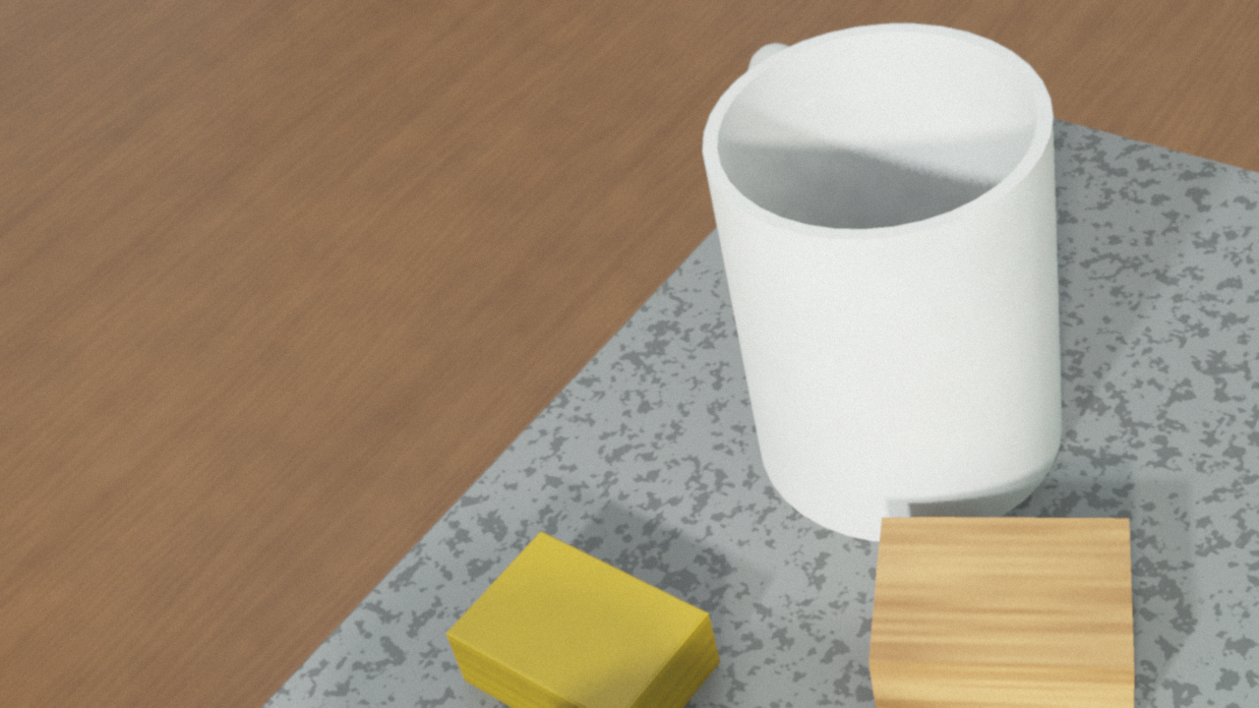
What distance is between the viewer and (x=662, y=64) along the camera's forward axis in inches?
78.61

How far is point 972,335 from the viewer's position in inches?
15.35

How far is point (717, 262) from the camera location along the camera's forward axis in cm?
51.4

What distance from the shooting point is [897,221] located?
455mm

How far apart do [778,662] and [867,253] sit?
0.10 meters

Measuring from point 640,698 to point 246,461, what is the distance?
132.5cm

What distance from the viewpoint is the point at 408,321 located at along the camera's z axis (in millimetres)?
1769

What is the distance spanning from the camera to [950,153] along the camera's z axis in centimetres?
43.5

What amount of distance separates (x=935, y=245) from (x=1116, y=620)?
8.5 cm

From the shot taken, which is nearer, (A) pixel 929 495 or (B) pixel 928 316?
(B) pixel 928 316

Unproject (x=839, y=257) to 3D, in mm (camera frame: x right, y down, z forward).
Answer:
(42, -19, 373)

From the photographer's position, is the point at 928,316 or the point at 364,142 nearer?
the point at 928,316

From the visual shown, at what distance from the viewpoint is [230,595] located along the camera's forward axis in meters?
1.56

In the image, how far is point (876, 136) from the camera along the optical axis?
43.8cm

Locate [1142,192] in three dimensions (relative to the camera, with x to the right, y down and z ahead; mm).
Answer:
(138, -43, 503)

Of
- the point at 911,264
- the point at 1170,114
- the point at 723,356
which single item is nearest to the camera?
the point at 911,264

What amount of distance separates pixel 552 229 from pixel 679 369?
1352 millimetres

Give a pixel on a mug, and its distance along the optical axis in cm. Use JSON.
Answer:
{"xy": [901, 314], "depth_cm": 38.2}
